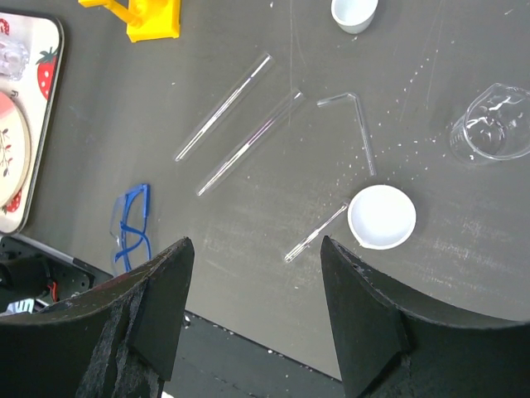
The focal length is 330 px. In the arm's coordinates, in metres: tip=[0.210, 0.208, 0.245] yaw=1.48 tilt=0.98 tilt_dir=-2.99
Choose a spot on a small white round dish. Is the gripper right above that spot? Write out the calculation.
Small white round dish: pixel (382, 213)
Spot straight below the gripper: (328, 231)
Gap right in the image ~ 0.057 m
Gap up in the image ~ 0.020 m
Image right, in the arm's axes = (cos(yaw), sin(yaw)) = (cos(1.48), sin(1.48)) = (0.091, 0.996)
Image up, in the arm's axes = (-sin(yaw), cos(yaw)) = (-0.996, 0.091)
Move = gap right * image right + gap up * image up = 0.057 * (0.091, 0.996) + 0.020 * (-0.996, 0.091) = (-0.015, 0.059) m
Goal = tip + move = (0.210, 0.208) + (-0.015, 0.059) = (0.195, 0.267) m
Distance to move = sqrt((-0.015)**2 + 0.059**2) = 0.061 m
Lined up (within 0.02 m)? 0.061 >= 0.02, so no
